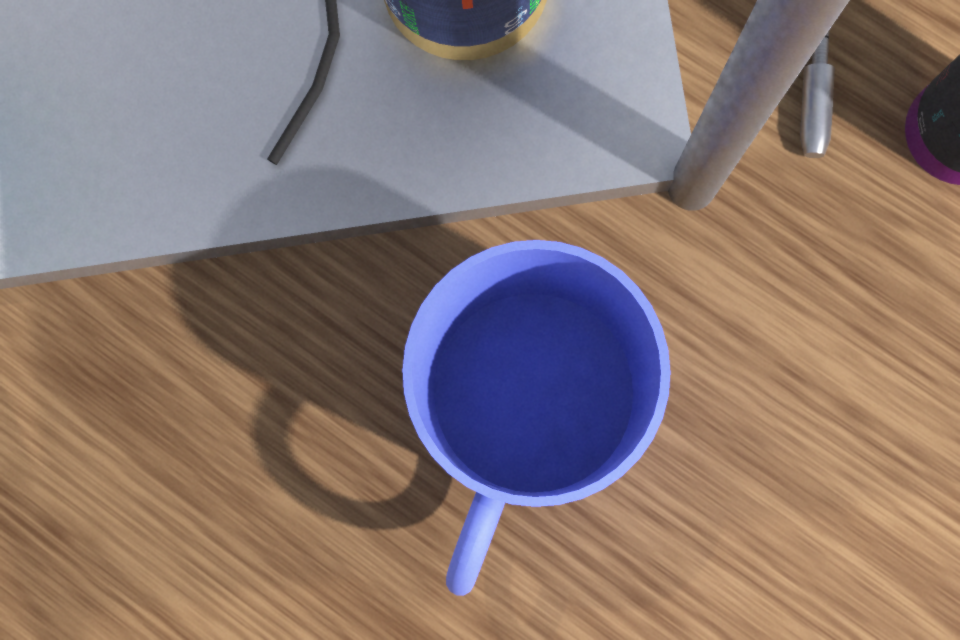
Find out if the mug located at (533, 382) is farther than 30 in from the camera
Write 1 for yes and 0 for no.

0

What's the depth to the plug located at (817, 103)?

17.7 in.

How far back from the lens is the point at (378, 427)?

17.8 in.

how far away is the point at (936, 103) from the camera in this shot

16.7 in.

